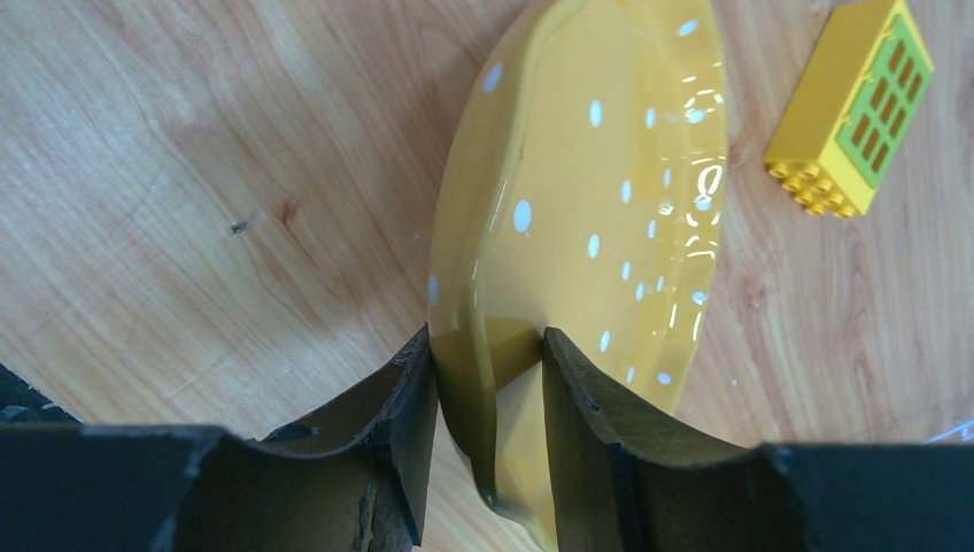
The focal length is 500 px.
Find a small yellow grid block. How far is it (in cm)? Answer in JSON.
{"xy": [836, 140], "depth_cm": 25.2}
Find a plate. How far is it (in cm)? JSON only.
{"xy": [577, 229], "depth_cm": 17.6}
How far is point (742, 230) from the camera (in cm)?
28.2
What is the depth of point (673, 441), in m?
0.071
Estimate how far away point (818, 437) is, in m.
0.383
